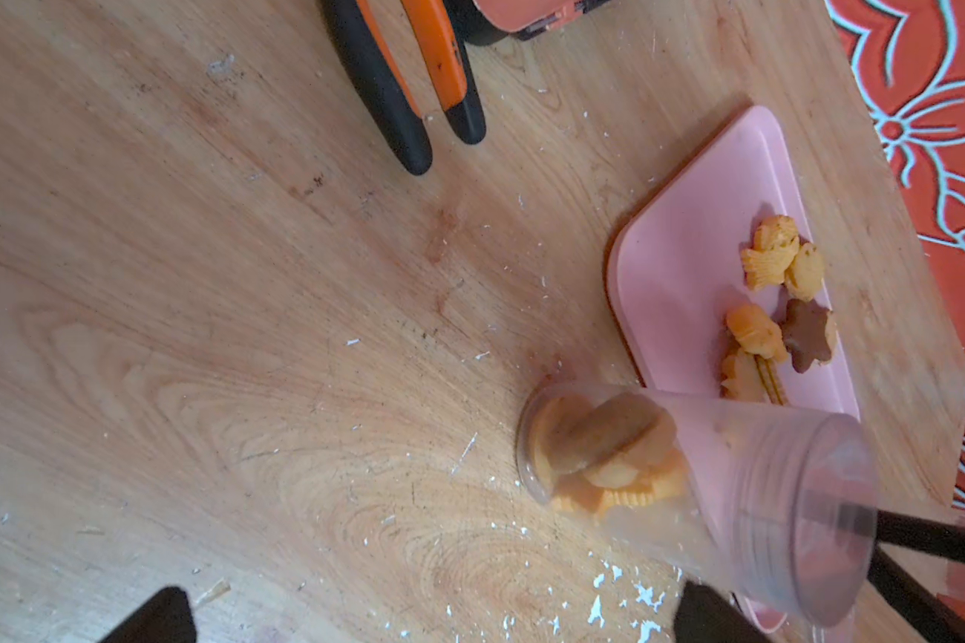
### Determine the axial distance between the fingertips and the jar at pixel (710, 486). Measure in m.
0.072

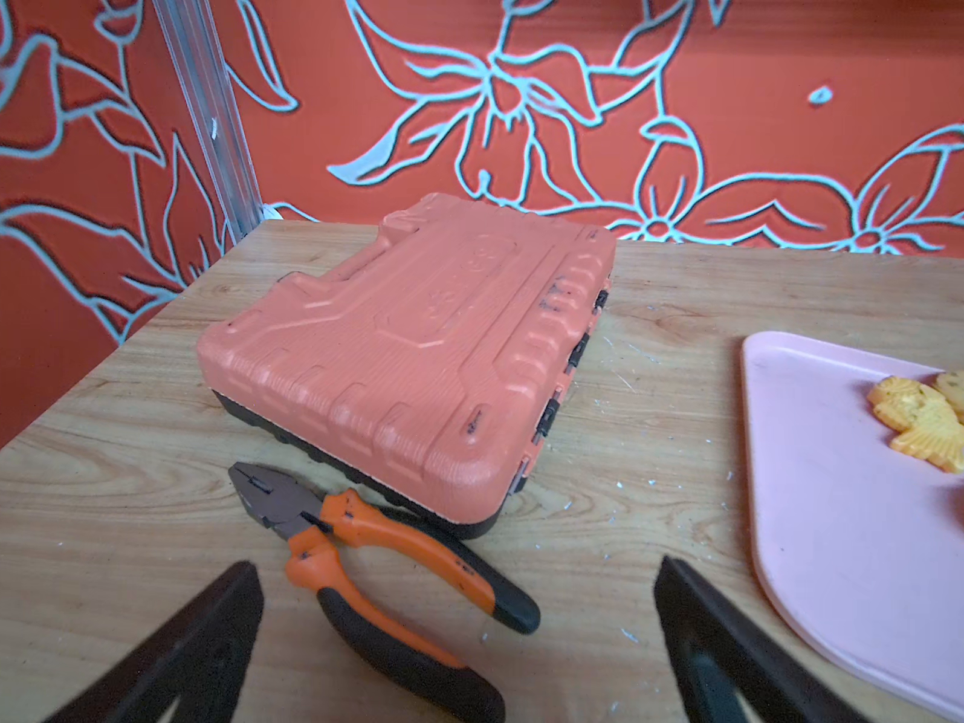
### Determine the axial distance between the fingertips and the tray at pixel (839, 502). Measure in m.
0.094

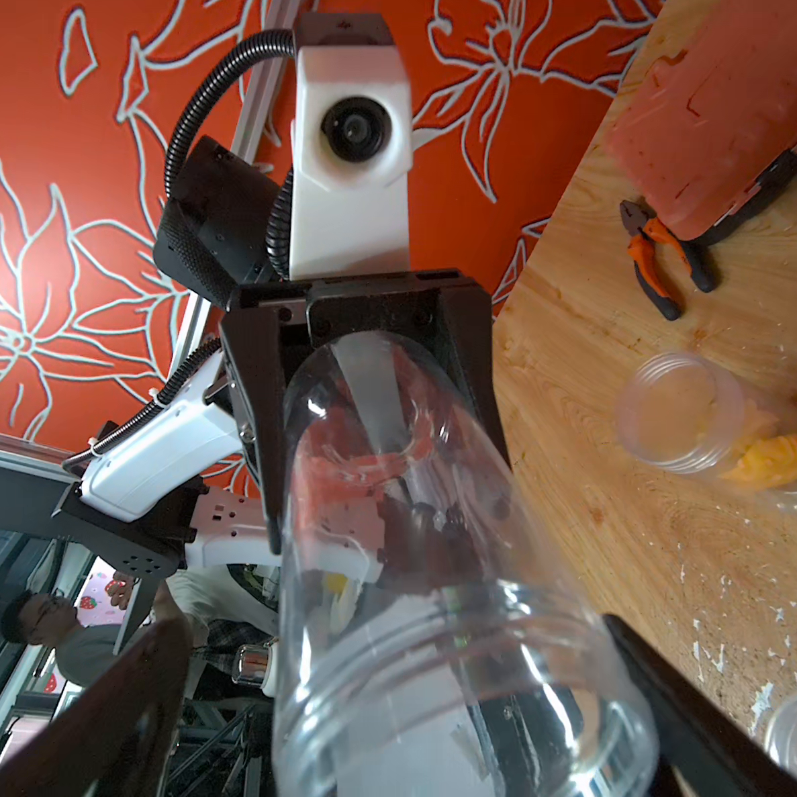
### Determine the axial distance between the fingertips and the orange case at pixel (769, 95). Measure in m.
0.322

